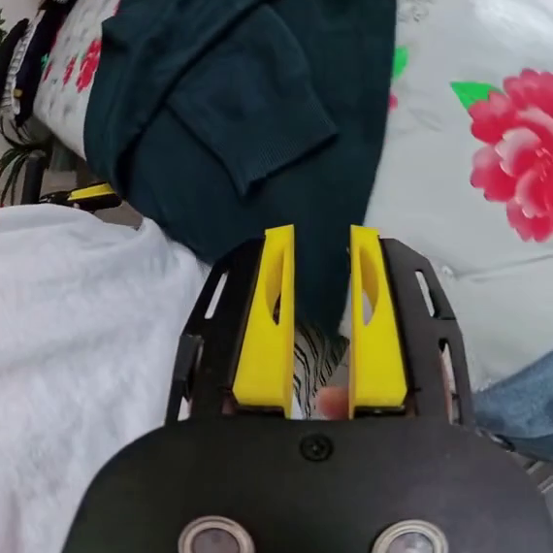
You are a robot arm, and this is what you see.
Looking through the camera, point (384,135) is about 16.3 cm away.
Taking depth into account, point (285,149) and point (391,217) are 9.4 cm apart.
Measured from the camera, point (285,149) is 19.1 cm away.
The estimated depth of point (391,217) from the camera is 17.4 cm.
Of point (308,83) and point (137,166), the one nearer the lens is point (308,83).
